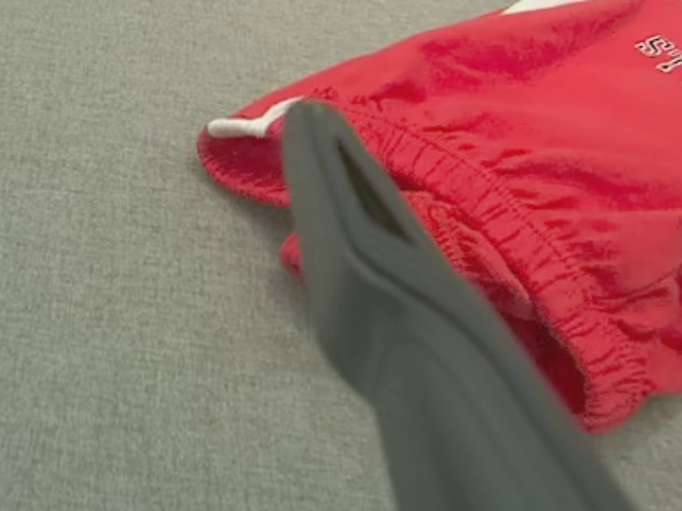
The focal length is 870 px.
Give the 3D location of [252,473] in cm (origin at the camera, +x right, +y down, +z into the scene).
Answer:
(-2.3, 5.3, 22.9)

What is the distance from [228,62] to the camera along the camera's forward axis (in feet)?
1.104

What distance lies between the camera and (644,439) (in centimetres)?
27.4

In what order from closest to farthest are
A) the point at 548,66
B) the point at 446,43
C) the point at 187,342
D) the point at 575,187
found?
the point at 187,342 < the point at 575,187 < the point at 446,43 < the point at 548,66

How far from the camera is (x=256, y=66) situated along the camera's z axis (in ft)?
1.115

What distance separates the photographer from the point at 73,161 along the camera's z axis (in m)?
0.274

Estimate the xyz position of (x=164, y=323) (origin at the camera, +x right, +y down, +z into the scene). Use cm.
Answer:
(-4.8, 2.0, 24.6)

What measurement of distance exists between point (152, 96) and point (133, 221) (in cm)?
6.4

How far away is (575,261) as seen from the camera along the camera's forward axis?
0.821 ft

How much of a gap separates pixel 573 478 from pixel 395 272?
0.022 m

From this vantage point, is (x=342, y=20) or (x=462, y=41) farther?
(x=342, y=20)

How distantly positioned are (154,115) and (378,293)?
0.233 metres

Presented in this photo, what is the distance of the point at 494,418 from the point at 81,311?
18.3 centimetres

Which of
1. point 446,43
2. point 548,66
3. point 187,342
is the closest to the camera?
point 187,342

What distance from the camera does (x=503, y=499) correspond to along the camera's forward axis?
0.071 metres

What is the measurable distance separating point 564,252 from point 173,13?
188mm

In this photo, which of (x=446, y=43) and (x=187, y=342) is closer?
(x=187, y=342)

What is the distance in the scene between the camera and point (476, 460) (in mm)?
74

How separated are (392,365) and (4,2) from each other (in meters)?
0.301

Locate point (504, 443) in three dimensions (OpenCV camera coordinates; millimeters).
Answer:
(11, 14, 74)

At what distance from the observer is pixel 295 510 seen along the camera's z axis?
0.228m

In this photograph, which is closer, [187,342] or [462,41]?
[187,342]

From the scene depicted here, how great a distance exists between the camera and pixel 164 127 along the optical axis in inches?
11.79
